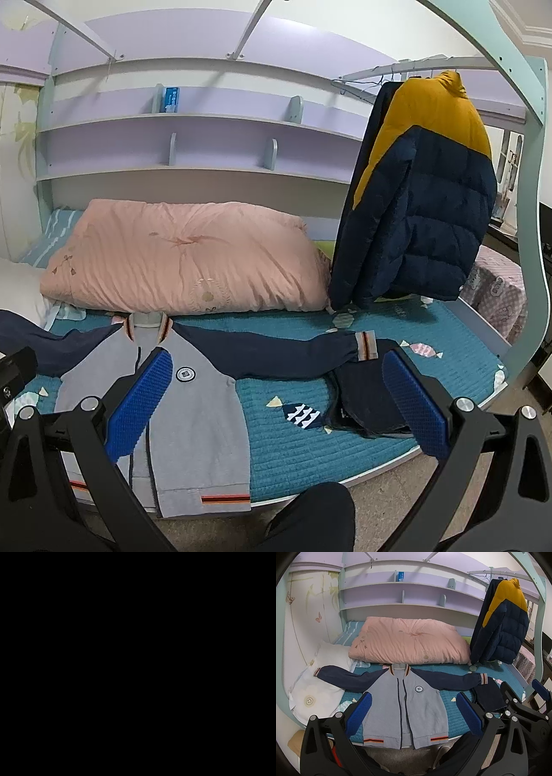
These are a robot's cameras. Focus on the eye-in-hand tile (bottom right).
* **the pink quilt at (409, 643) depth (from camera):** 77.8 centimeters
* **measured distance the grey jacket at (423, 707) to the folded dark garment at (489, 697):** 47.3 centimeters
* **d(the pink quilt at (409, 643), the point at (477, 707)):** 72.7 centimeters
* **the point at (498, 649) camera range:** 71.6 centimeters
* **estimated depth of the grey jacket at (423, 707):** 56.7 centimeters
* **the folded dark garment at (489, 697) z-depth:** 57.4 centimeters
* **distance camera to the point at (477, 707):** 8.2 centimeters
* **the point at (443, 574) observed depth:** 92.5 centimeters
